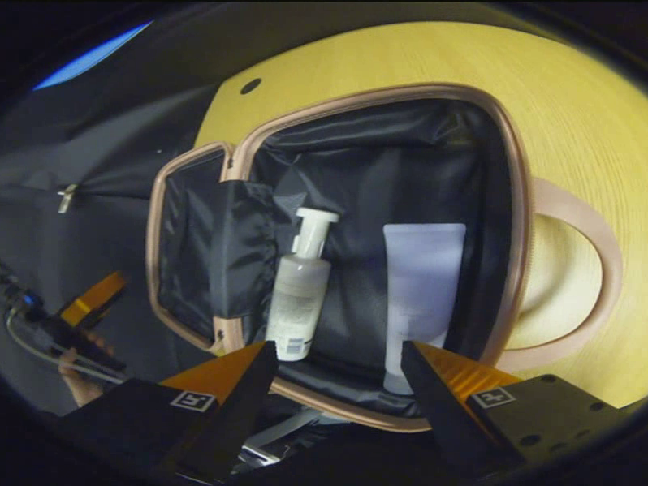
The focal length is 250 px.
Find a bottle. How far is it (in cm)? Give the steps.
Position in the image: (303, 272)
Opposite edges: (274, 280), (325, 290)
Size in pixels = sqrt((325 - 274)^2 + (290 - 280)^2) = 52 px
Physical size ≈ 4.8 cm
Distance from the camera = focal length * physical size / size in pixels = 250 * 4.8 / 52 = 23.1 cm
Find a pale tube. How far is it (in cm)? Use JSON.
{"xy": [422, 245], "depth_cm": 17.8}
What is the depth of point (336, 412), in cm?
18.7
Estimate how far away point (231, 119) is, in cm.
31.5
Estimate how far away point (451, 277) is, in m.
0.164
